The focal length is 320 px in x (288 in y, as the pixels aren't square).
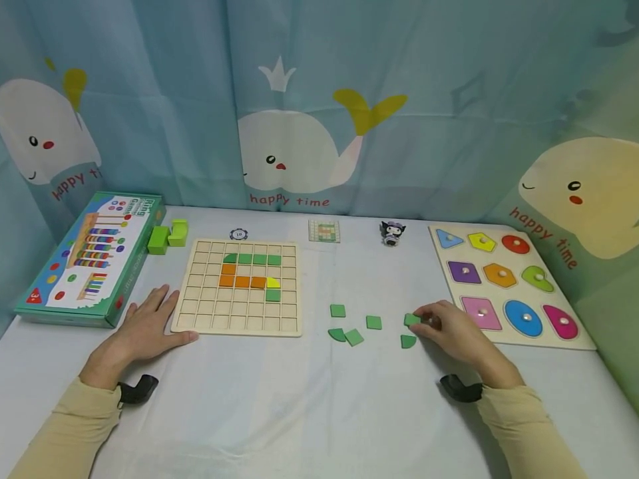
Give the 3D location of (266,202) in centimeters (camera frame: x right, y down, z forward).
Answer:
(-12.1, -9.4, 70.6)

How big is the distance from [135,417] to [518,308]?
684 millimetres

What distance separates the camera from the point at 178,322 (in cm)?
51.3

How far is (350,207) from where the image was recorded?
0.741 m

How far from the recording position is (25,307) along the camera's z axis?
1.446 feet

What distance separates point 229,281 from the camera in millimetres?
583

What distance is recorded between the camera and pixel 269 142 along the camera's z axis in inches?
22.08

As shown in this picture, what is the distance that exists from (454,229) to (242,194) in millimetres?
496

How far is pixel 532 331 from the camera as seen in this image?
0.618m

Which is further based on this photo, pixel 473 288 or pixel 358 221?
pixel 358 221

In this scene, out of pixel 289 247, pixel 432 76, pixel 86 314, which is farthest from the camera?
pixel 289 247

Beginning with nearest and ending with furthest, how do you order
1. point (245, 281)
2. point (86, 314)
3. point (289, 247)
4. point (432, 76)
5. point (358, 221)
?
point (86, 314)
point (432, 76)
point (245, 281)
point (289, 247)
point (358, 221)

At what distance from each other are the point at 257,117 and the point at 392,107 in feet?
0.730

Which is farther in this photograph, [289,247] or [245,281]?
[289,247]

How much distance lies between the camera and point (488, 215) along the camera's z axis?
84.4 cm

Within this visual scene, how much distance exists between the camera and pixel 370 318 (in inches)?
23.13

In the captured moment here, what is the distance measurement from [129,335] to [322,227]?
1.493 feet

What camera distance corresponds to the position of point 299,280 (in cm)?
61.5

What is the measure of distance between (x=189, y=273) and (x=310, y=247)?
0.836ft

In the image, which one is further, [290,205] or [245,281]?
[290,205]

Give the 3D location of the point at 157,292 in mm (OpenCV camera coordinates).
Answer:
(-287, 105, 528)

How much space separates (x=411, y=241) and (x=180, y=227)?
0.506 metres

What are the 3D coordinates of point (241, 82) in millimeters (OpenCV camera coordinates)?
(-117, -261, 459)
